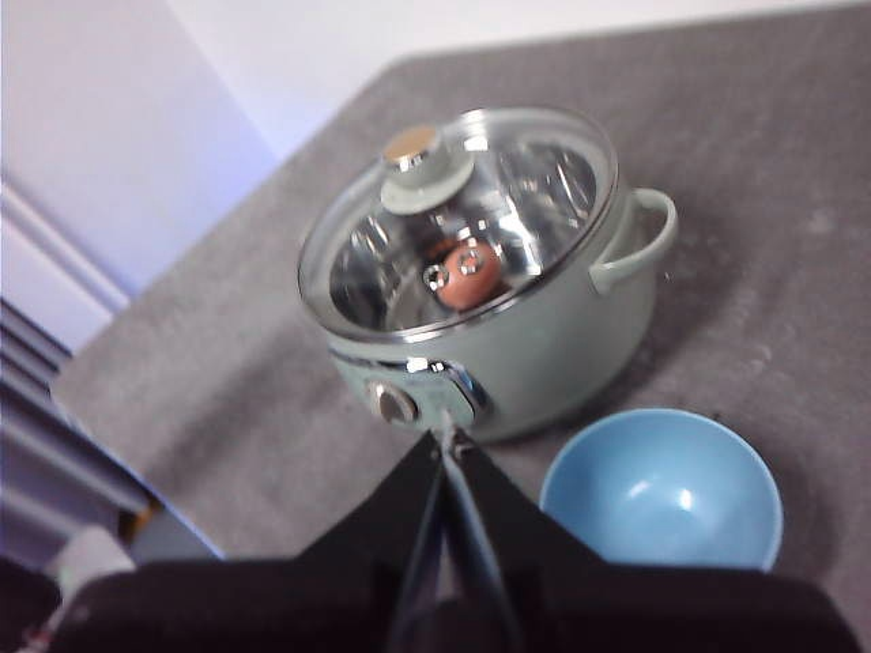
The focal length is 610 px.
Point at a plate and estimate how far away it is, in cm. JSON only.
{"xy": [663, 491], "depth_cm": 36.2}
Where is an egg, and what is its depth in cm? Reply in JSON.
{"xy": [466, 276], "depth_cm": 46.4}
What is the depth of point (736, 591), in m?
0.056
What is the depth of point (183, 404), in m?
0.644
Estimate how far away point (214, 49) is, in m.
1.397
